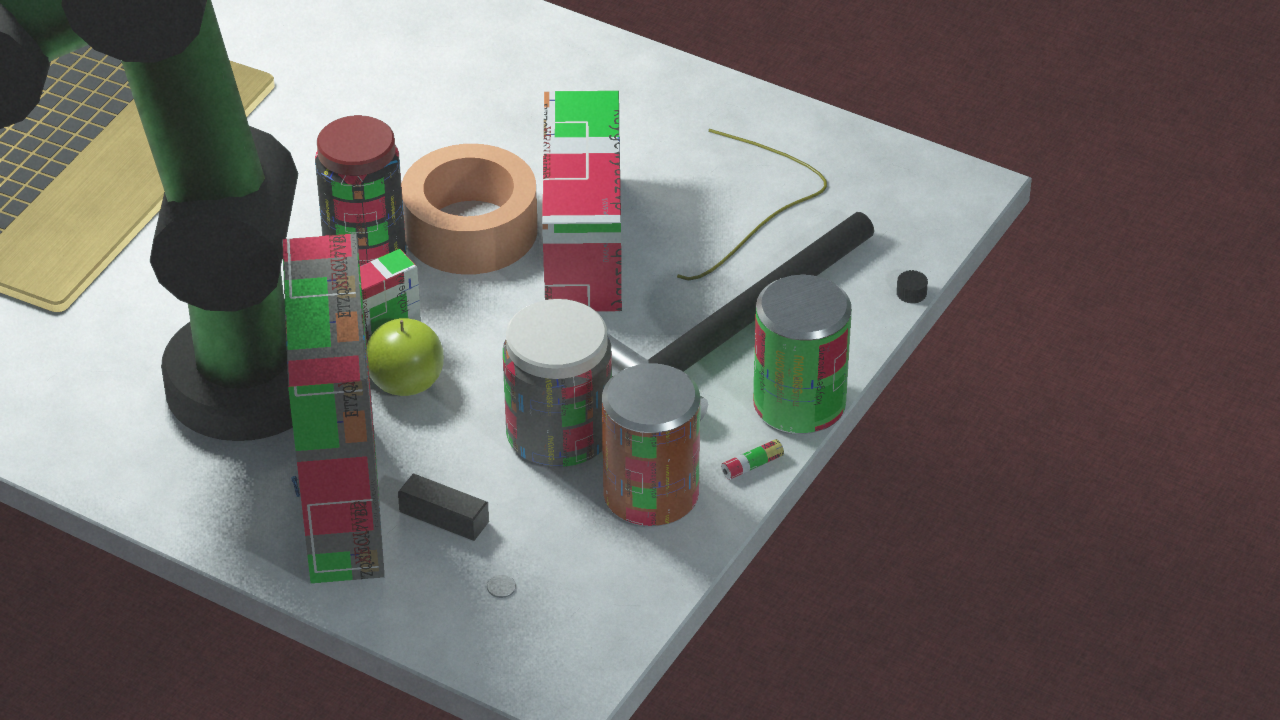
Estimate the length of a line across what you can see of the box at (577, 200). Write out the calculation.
True span ≈ 6.2 cm
Edges: (543, 201), (620, 200)
Apparent span = sqrt((620 - 543)^2 + (201 - 200)^2) = 77 px
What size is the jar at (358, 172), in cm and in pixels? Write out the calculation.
True span ≈ 12.4 cm
Edges: (354, 115), (365, 263)
Apparent span = sqrt((365 - 354)^2 + (263 - 115)^2) = 148 px
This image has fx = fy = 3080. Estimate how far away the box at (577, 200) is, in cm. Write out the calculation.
Distance from the camera = focal length * true span / apparent span = 3080 * 6.2 / 77 = 248.0 cm
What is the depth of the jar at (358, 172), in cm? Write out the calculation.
Distance from the camera = focal length * true span / apparent span = 3080 * 12.4 / 148 = 258.1 cm
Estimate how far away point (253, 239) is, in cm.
229.0
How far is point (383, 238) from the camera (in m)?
2.529
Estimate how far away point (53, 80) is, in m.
2.738
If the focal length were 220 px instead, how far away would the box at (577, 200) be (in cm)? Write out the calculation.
Distance from the camera = focal length * true span / apparent span = 220 * 6.2 / 77 = 17.7 cm
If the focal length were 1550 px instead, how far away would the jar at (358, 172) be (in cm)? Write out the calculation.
Distance from the camera = focal length * true span / apparent span = 1550 * 12.4 / 148 = 129.9 cm
